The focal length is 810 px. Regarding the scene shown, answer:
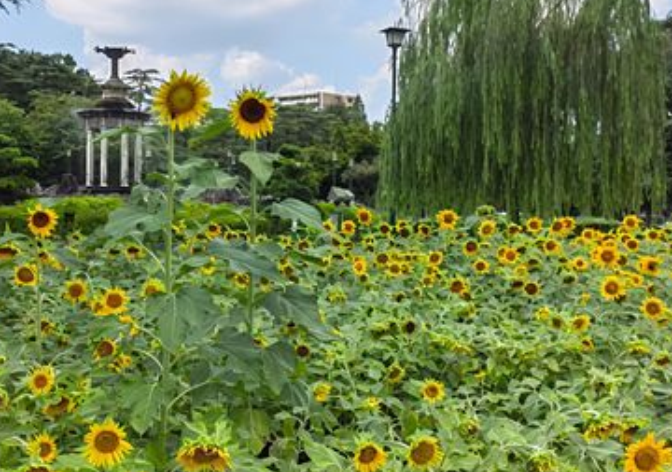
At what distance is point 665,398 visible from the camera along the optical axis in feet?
6.91

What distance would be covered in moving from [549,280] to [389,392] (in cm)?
161

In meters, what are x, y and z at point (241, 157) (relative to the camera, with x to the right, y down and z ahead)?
(-0.20, -0.17, 1.75)

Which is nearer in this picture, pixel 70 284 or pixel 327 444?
pixel 327 444

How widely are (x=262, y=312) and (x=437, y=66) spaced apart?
8661mm

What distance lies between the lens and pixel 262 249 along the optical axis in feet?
5.60

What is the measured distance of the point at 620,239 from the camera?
4200 millimetres

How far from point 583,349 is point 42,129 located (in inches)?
1527

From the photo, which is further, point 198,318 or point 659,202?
point 659,202

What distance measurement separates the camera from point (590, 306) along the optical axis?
10.3 ft

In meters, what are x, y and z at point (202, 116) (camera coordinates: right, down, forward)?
(-0.29, -0.26, 1.74)

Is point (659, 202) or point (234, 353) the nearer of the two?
point (234, 353)

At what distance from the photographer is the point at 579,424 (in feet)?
6.36

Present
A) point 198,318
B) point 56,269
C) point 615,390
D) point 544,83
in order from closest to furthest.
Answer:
1. point 198,318
2. point 615,390
3. point 56,269
4. point 544,83

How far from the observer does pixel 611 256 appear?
330cm

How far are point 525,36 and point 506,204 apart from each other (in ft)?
7.05

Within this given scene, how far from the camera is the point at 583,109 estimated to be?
10467mm

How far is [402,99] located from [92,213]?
727 centimetres

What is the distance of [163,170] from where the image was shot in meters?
1.97

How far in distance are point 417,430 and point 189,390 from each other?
1.70 feet

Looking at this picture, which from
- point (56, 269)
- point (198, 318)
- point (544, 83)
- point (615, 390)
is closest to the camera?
point (198, 318)

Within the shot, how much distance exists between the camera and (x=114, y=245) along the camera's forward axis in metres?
3.35

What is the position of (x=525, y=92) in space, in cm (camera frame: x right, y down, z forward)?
(242, -183, 1052)
